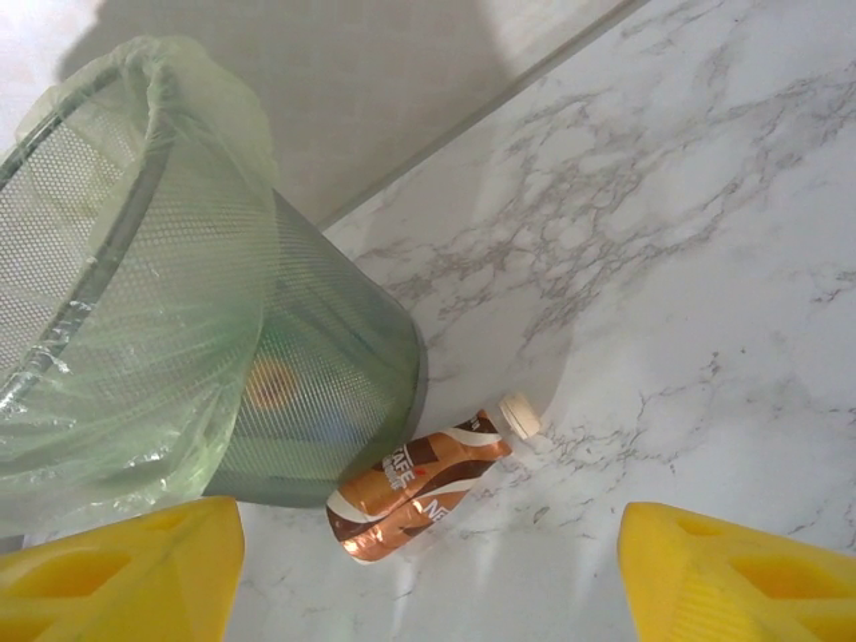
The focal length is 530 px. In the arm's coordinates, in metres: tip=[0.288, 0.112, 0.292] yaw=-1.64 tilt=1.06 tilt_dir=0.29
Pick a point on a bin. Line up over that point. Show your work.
Bin: at (161, 308)
Where the gripper would land: (693, 601)
Error right in the picture ~ -0.159 m
Error up in the picture ~ 0.111 m
Picture right, in the arm's axes = (cos(yaw), sin(yaw)) = (cos(-1.64), sin(-1.64)) = (-0.069, -0.998)
Picture up, in the arm's axes = (-sin(yaw), cos(yaw)) = (0.998, -0.069)
Move = error right * picture right + error up * picture up = -0.159 * (-0.069, -0.998) + 0.111 * (0.998, -0.069) = (0.122, 0.151) m
New position = tip + move = (0.288, 0.112) + (0.122, 0.151) = (0.410, 0.263) m
Length of the move = sqrt(0.122**2 + 0.151**2) = 0.194 m
Lined up to begin with (within 0.02 m)? 0.194 >= 0.02, so no
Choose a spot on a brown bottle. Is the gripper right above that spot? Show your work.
Brown bottle: at (421, 484)
Where the gripper would land: (693, 601)
Error right in the picture ~ -0.147 m
Error up in the picture ~ 0.072 m
Picture right, in the arm's axes = (cos(yaw), sin(yaw)) = (cos(-1.64), sin(-1.64)) = (-0.069, -0.998)
Picture up, in the arm's axes = (-sin(yaw), cos(yaw)) = (0.998, -0.069)
Move = error right * picture right + error up * picture up = -0.147 * (-0.069, -0.998) + 0.072 * (0.998, -0.069) = (0.082, 0.142) m
New position = tip + move = (0.288, 0.112) + (0.082, 0.142) = (0.370, 0.254) m
Length of the move = sqrt(0.082**2 + 0.142**2) = 0.164 m
Lined up (within 0.02 m)? 0.164 >= 0.02, so no
